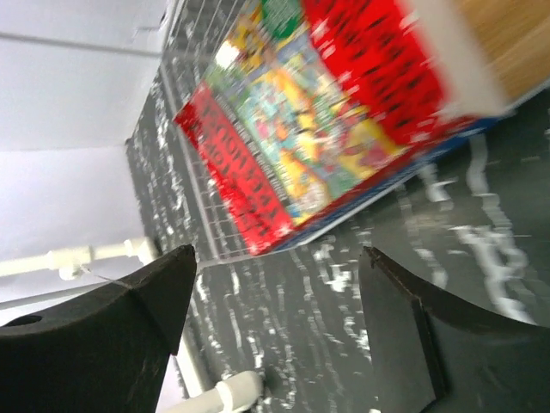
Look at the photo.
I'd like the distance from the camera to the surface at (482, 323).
I'd estimate 2.7 in.
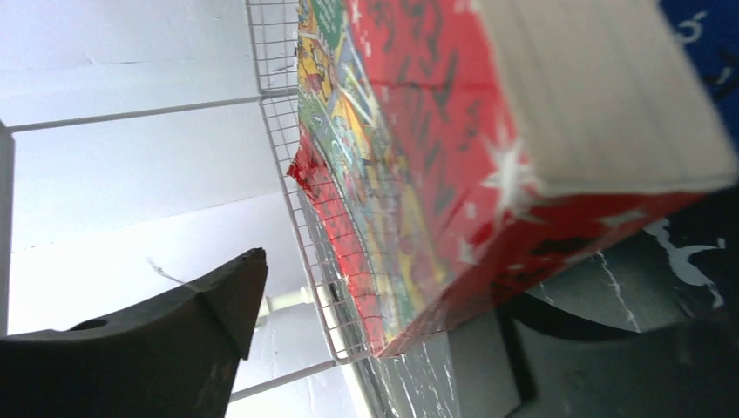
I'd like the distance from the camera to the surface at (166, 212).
I'd estimate 30.2 in.
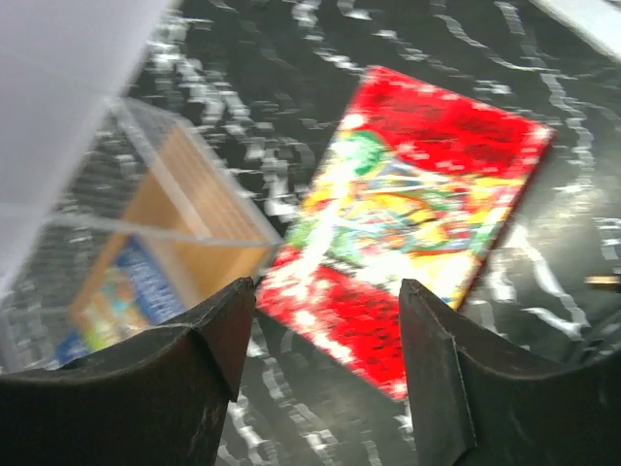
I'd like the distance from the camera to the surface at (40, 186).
I'd estimate 23.9 in.
